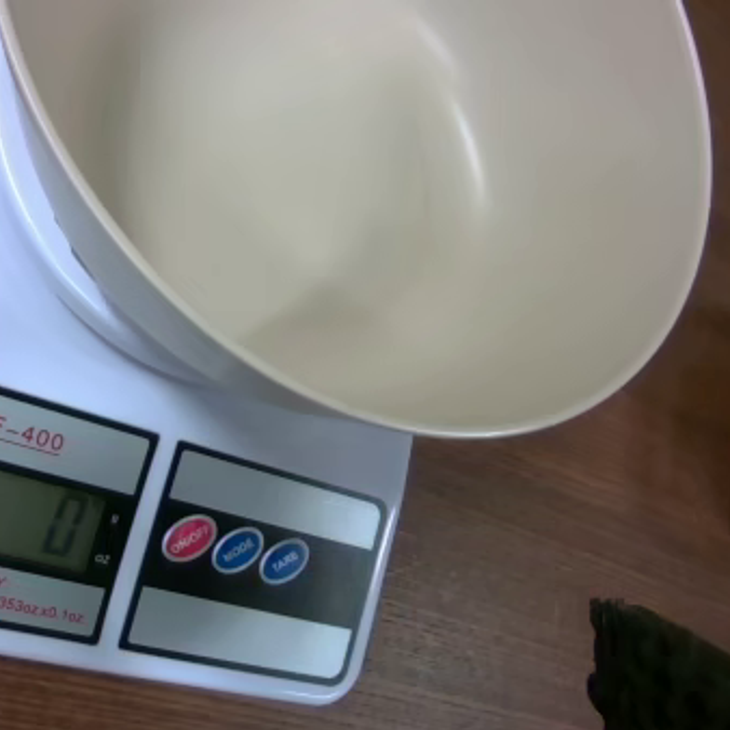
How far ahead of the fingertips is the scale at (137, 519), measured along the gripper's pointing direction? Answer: 7.8 centimetres.
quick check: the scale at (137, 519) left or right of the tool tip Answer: Left.
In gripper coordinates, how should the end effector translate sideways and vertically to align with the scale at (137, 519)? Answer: Left 3.6 centimetres, down 3.8 centimetres.
